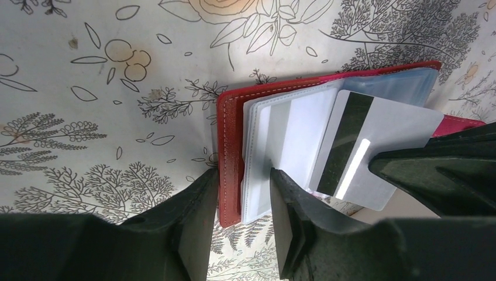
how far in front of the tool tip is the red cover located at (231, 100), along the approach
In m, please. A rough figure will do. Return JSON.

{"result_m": 0.01}

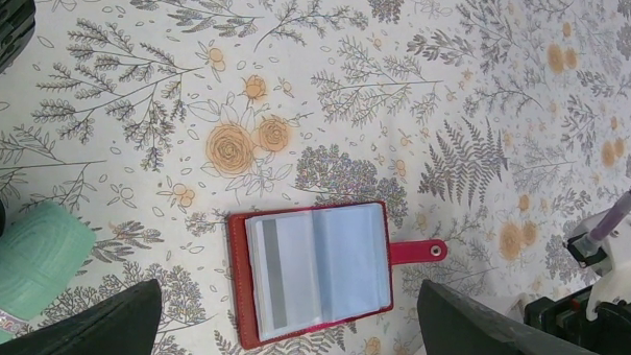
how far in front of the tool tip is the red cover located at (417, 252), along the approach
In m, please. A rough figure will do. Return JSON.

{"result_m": 0.18}

